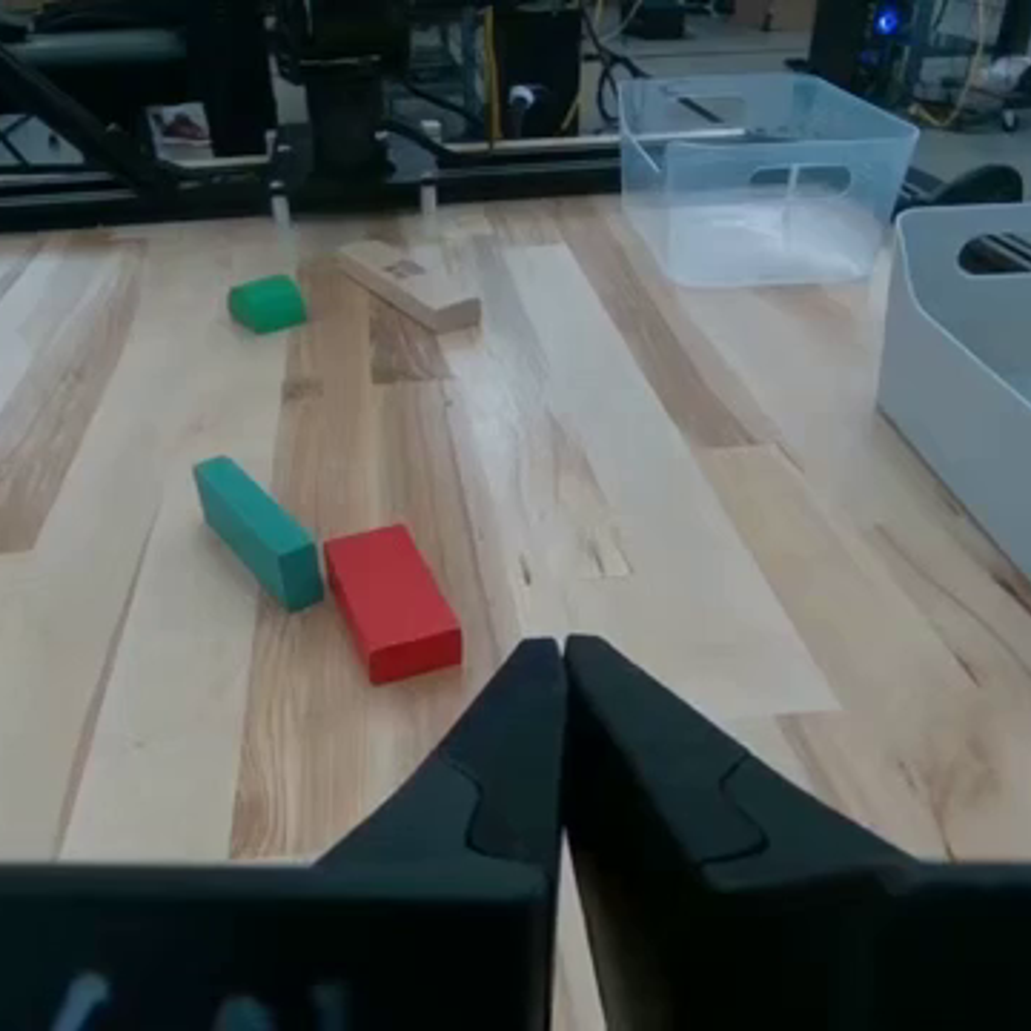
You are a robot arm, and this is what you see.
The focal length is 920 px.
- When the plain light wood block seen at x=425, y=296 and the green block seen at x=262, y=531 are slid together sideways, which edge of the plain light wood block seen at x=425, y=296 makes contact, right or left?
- Left
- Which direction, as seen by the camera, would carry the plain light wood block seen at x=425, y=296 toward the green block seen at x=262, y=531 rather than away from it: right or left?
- Left
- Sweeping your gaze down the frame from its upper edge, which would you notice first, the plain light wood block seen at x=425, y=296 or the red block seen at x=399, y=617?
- The plain light wood block
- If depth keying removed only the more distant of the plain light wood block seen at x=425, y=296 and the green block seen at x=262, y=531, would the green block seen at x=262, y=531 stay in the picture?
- Yes
